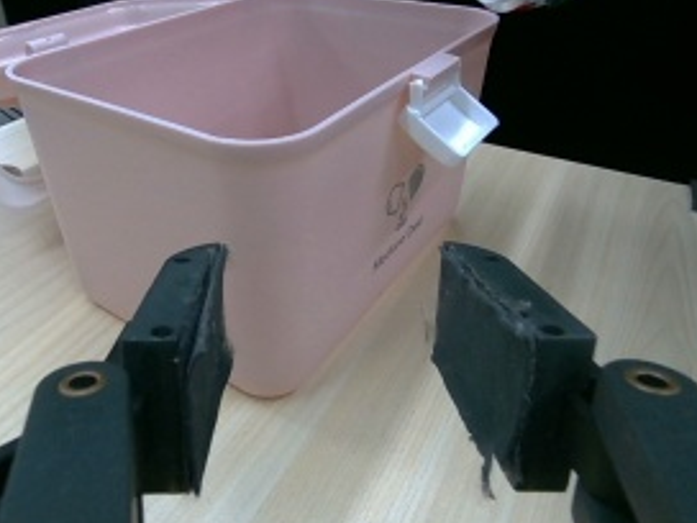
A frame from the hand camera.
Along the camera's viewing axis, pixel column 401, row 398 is 256 millimeters out.
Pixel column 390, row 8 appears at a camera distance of 340 millimeters.
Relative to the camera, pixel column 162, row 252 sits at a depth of 222 millimeters.
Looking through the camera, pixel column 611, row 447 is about 65 millimeters away.
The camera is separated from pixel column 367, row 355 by 277 millimeters.
